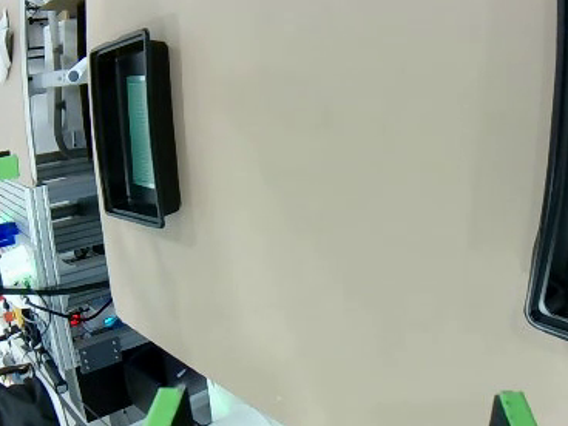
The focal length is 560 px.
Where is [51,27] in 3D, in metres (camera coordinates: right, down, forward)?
(-0.963, -0.770, 2.059)

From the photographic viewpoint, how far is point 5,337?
1.941 m

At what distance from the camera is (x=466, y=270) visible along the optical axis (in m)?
0.309

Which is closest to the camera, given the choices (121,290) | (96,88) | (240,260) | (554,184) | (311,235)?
(554,184)

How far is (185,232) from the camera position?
0.547 metres

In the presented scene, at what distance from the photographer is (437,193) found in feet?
1.033

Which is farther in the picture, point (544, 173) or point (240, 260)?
point (240, 260)

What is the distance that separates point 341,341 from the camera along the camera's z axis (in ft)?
1.321

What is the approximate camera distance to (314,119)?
382 mm

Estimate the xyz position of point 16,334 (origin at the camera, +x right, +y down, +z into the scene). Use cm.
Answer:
(-96.8, 41.6, 179.3)

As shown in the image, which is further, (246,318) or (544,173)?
(246,318)

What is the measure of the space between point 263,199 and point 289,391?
169mm

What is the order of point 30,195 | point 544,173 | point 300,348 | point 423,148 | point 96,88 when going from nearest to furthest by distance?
point 544,173
point 423,148
point 300,348
point 96,88
point 30,195

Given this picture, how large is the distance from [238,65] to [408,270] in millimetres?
215

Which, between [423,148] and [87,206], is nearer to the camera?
[423,148]

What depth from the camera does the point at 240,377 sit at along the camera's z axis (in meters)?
0.522

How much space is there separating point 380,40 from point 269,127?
0.123 meters

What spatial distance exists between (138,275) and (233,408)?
26.9 centimetres

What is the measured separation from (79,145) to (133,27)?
1880 millimetres

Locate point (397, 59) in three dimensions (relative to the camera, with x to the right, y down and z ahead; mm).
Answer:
(67, -93, 319)

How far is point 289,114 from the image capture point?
1.315ft

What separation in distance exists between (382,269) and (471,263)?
7.1 centimetres

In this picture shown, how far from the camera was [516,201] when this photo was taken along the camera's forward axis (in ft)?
0.908
